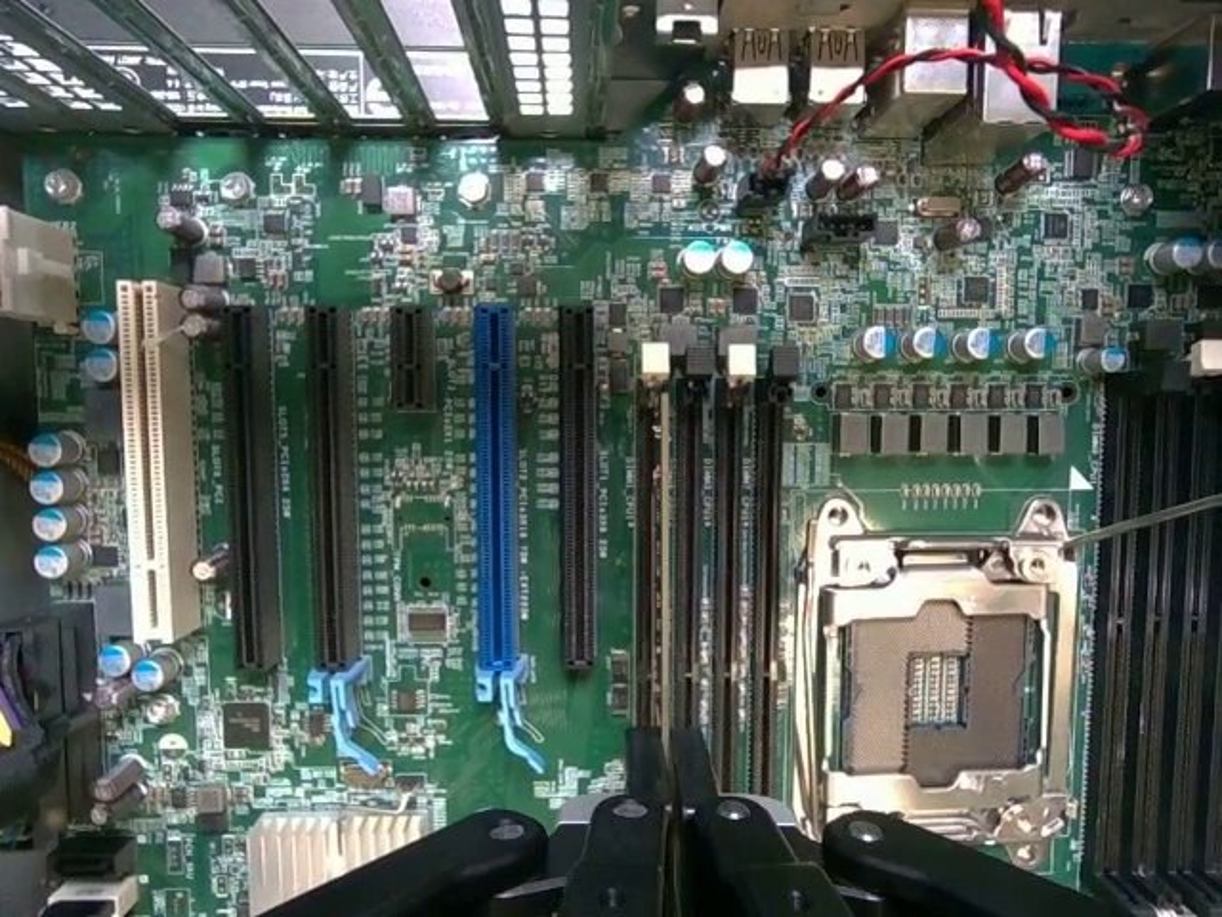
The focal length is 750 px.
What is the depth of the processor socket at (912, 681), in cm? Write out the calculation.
Actual size: about 7.7 cm
Edges: (796, 680), (1073, 683)
Size in the image = sqrt((1073 - 796)^2 + (683 - 680)^2) = 277 px
Distance = focal length * actual size / size in the image = 750 * 7.7 / 277 = 20.8 cm
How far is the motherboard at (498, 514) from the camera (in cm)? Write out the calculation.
Actual size: about 27.1 cm
Edges: (48, 532), (1099, 491)
Size in the image = sqrt((1099 - 48)^2 + (532 - 491)^2) = 1052 px
Distance = focal length * actual size / size in the image = 750 * 27.1 / 1052 = 19.3 cm
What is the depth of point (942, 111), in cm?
17.5
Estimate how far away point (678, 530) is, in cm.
19.6
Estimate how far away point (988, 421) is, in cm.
19.3
